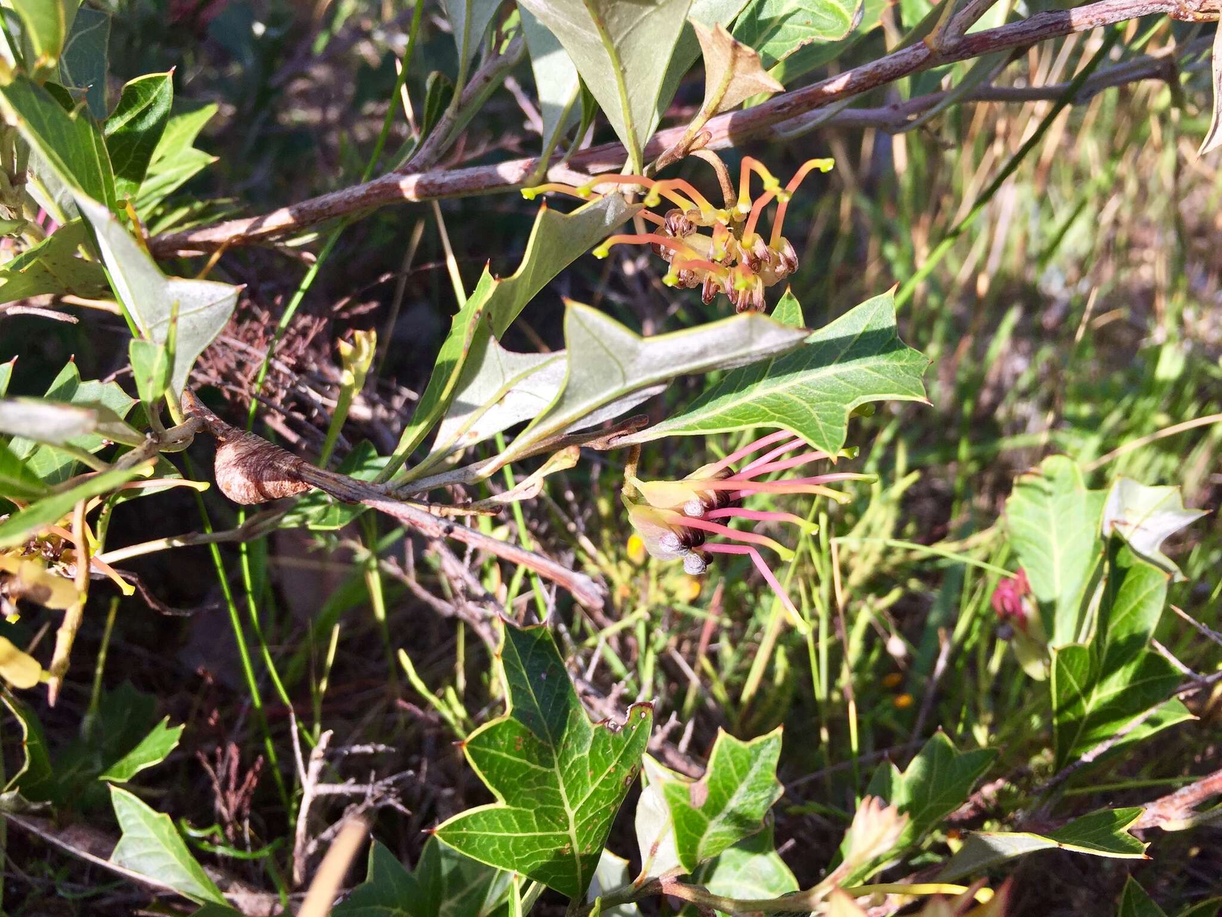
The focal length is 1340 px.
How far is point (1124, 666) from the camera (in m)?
0.337
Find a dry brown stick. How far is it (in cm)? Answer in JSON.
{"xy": [292, 477], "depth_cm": 26.3}
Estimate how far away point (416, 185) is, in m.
0.319
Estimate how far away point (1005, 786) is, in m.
0.362
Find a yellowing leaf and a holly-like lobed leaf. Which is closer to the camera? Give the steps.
Yellowing leaf: at (730, 70), depth: about 26.1 cm
Holly-like lobed leaf: at (642, 366), depth: about 23.4 cm
Depths: 23.4 < 26.1
Closer to the camera: holly-like lobed leaf
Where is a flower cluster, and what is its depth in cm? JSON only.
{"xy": [725, 236], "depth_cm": 26.7}
